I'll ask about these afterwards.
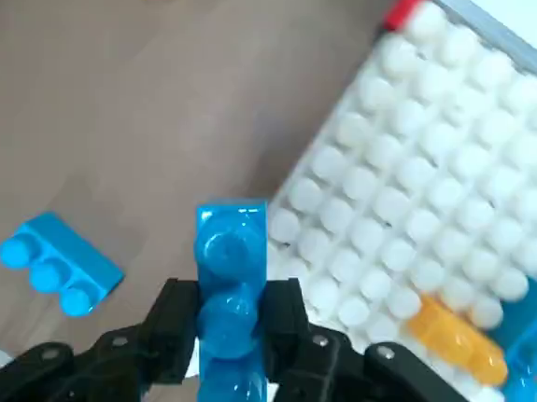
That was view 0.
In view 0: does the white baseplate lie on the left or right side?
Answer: Right.
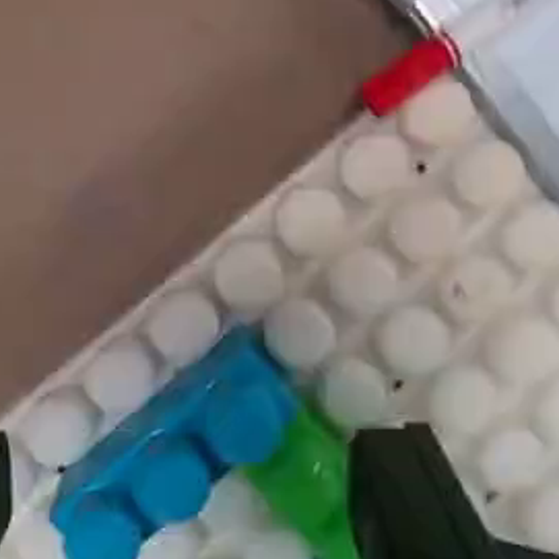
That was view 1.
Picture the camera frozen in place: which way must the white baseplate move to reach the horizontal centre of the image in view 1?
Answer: Left.
